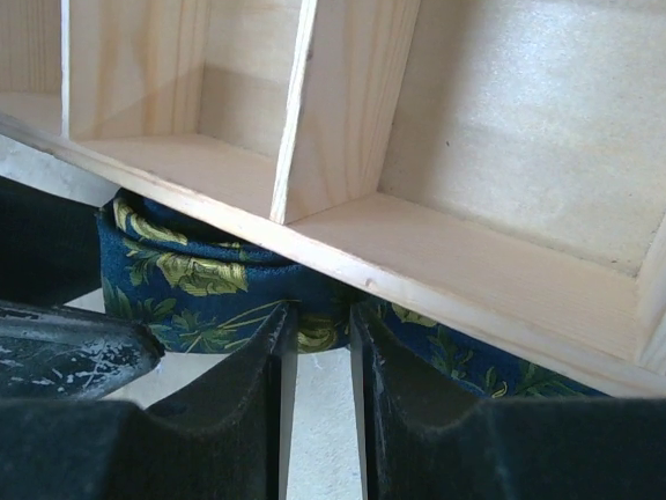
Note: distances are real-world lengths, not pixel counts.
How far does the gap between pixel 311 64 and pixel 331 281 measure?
63mm

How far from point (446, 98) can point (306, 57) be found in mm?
55

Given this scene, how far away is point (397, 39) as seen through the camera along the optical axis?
13.1cm

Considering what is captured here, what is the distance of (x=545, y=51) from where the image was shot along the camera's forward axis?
12.4 cm

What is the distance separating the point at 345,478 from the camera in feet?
0.620

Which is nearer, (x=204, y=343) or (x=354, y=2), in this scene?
(x=354, y=2)

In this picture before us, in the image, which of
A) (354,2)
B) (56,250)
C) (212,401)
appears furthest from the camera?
(56,250)

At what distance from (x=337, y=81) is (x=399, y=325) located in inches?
2.59

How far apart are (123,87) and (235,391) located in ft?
0.368

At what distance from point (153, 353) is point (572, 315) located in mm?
97

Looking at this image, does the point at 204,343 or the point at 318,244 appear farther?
the point at 204,343

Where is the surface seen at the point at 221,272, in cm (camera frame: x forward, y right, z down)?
(14.1, -3.1, 0.6)

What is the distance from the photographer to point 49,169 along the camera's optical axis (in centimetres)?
24.2

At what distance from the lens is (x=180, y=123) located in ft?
0.582

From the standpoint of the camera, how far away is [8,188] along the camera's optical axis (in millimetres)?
163

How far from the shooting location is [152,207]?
0.149 metres

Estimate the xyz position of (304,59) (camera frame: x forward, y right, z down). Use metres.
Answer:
(0.098, -0.006, -0.037)

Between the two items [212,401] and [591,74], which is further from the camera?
[591,74]

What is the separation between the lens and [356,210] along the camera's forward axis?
0.133 metres

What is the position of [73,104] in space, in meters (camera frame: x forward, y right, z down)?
(0.140, -0.073, -0.041)

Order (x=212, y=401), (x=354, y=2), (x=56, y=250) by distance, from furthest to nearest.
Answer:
(x=56, y=250), (x=354, y=2), (x=212, y=401)

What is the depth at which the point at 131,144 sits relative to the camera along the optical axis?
0.504 ft

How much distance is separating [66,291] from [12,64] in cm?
9.1
